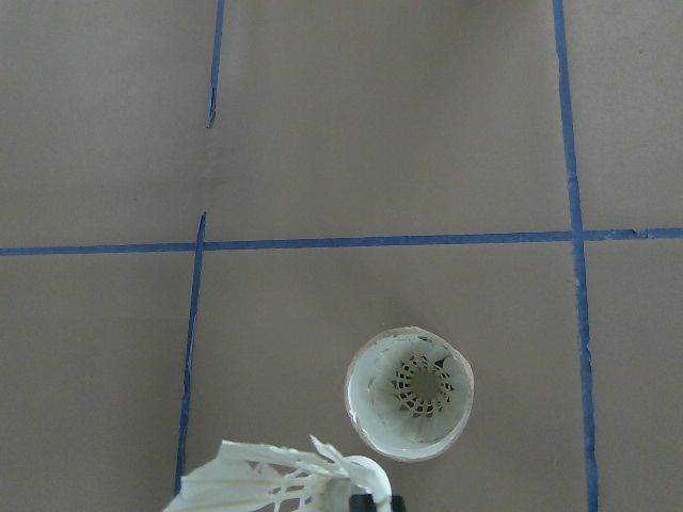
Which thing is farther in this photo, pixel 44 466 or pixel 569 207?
pixel 44 466

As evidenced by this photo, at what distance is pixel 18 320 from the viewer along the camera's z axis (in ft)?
2.017

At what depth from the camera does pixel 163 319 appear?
0.564 meters

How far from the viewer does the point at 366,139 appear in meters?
0.542

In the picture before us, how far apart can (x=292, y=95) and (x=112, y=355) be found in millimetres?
362

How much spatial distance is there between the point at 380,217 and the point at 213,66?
29.0 cm

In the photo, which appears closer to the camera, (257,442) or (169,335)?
(257,442)

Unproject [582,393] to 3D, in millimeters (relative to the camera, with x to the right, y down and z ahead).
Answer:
(212, 113, 441)

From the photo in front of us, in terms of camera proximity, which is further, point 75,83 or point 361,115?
point 75,83

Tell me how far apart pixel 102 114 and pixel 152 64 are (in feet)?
0.296

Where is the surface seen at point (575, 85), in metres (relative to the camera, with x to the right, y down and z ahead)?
(0.232, -0.178, 0.496)

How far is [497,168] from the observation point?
1.640 feet

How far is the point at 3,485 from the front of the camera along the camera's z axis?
1.887 ft

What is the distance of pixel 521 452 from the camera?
17.51 inches

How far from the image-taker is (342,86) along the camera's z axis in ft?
1.844

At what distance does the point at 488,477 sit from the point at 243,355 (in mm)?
265

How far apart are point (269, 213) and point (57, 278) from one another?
0.929 ft

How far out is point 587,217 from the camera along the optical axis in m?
0.469

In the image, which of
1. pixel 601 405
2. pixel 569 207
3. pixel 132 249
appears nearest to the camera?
pixel 601 405

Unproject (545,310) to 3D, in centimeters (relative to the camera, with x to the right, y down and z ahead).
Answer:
(18.9, 4.2, 46.3)

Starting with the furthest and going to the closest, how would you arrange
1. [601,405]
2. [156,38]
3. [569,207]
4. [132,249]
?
[156,38] → [132,249] → [569,207] → [601,405]

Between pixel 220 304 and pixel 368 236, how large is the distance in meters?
0.178

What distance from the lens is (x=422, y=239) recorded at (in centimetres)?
50.7
